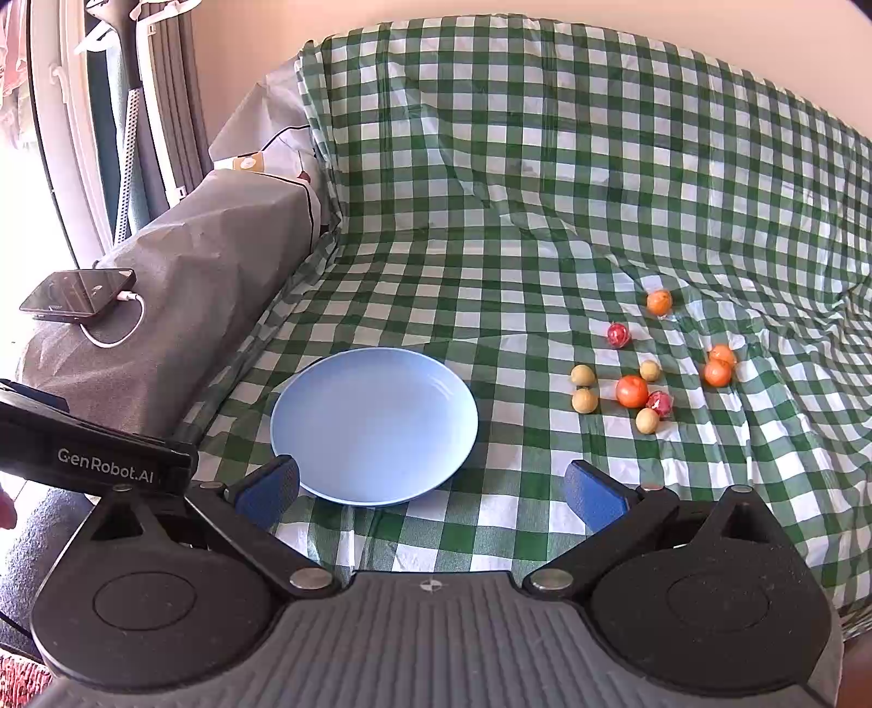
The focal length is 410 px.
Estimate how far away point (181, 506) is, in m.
0.08
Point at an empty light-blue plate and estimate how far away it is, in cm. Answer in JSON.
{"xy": [374, 425], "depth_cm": 38.1}
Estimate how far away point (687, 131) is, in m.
0.52
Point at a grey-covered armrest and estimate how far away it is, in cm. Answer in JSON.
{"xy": [191, 282], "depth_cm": 36.9}
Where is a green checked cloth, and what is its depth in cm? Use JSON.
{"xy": [545, 190], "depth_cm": 61.6}
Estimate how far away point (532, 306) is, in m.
0.53
